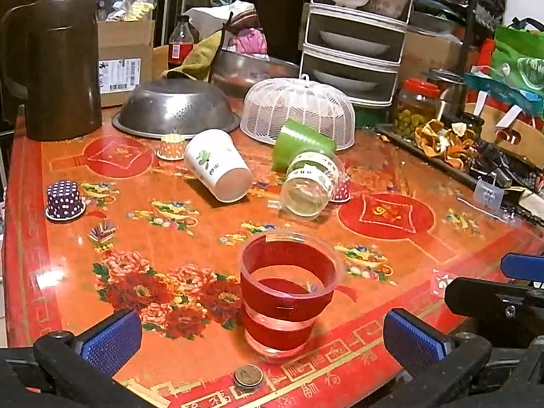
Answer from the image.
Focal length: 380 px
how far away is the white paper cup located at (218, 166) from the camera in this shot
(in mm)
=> Roughly 444 mm.
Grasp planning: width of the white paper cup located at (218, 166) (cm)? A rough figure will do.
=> Roughly 6 cm.
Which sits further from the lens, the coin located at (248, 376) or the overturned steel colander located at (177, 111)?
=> The overturned steel colander.
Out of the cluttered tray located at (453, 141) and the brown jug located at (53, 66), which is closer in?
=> The brown jug.
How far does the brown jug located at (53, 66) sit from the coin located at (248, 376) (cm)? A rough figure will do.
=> Roughly 59 cm.
